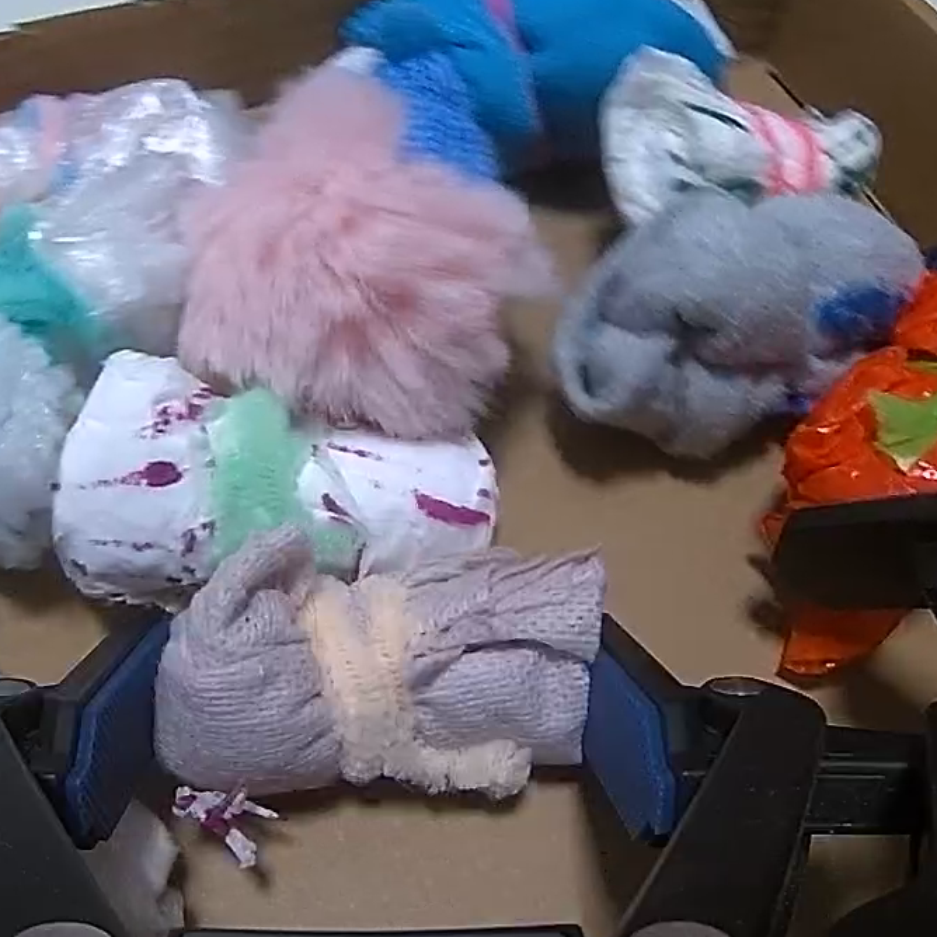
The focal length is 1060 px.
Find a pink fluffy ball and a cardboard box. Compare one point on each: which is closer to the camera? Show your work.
Pink fluffy ball: at (352, 281), depth ≈ 15.6 cm
Cardboard box: at (828, 28), depth ≈ 23.4 cm
Compare the depths: 15.6 < 23.4
Closer to the camera: pink fluffy ball
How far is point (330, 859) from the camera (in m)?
0.152
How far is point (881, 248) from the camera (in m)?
0.175
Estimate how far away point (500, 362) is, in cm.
16.3
